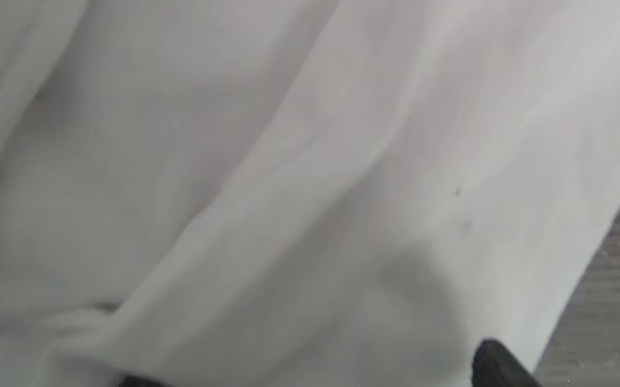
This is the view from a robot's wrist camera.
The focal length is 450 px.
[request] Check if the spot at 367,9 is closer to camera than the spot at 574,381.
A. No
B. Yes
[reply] B. Yes
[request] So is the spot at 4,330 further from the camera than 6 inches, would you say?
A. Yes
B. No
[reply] B. No
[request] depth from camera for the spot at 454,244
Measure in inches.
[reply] 4 inches
